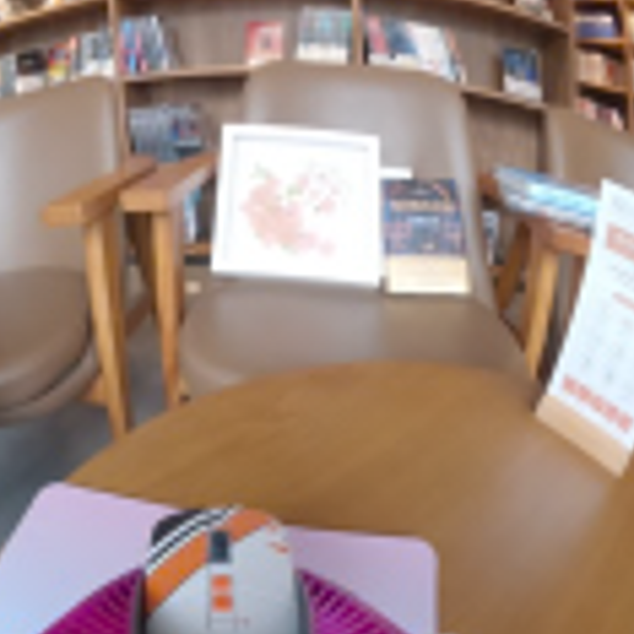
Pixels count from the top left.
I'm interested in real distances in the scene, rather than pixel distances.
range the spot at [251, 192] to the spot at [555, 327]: 25.4 inches
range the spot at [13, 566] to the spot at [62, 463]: 32.9 inches
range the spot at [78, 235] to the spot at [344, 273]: 20.9 inches
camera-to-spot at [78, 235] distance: 34.1 inches
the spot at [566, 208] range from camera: 23.1 inches
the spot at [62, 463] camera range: 36.5 inches
